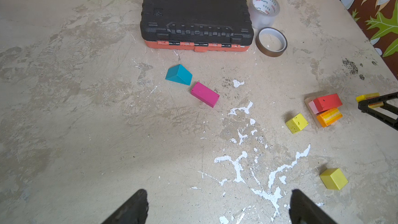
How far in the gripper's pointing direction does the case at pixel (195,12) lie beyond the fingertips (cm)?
36.9

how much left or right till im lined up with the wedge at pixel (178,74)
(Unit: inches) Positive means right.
-3.3

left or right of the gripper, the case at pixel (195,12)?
left

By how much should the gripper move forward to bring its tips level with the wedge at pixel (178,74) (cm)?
27.8

